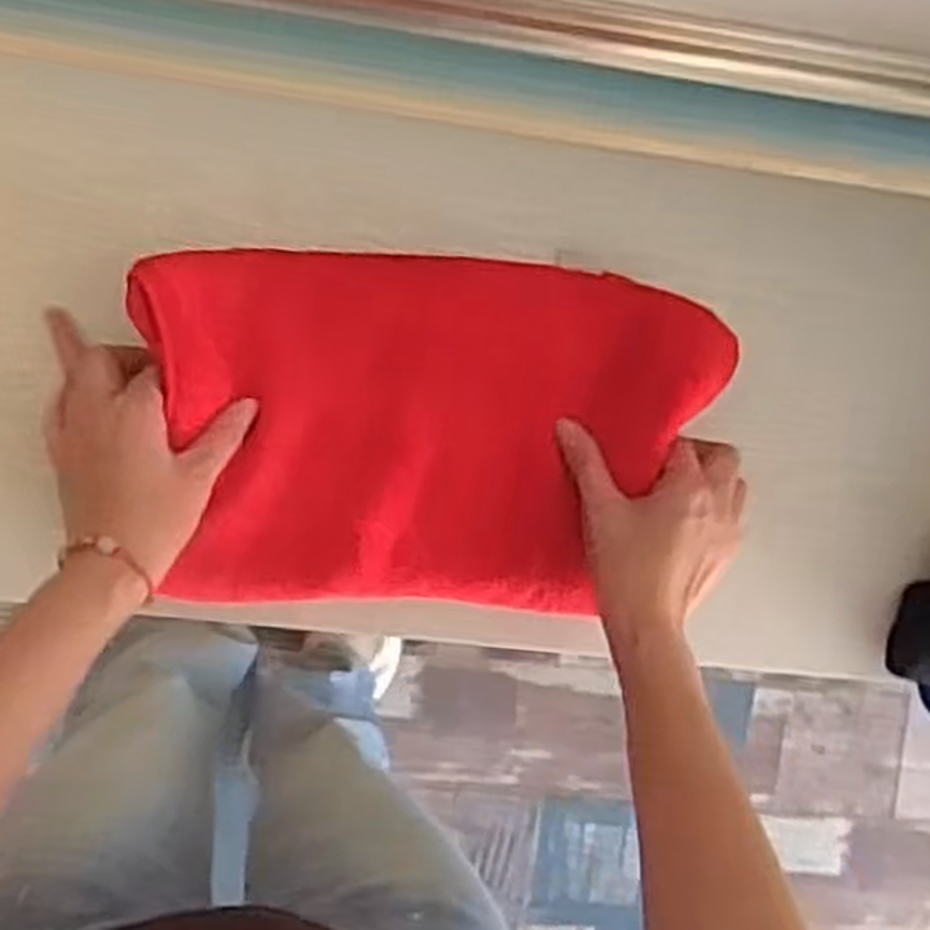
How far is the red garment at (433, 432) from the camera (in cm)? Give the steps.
Edge pixels: (129, 321), (740, 344)
Real size ≈ 32.6 cm
Apparent size = √((740 - 129)² + (344 - 321)²) = 611 px
Focal length ≈ 1100 px
Depth = focal length · real size / apparent size = 1100 · 32.6 / 611 = 58.7 cm
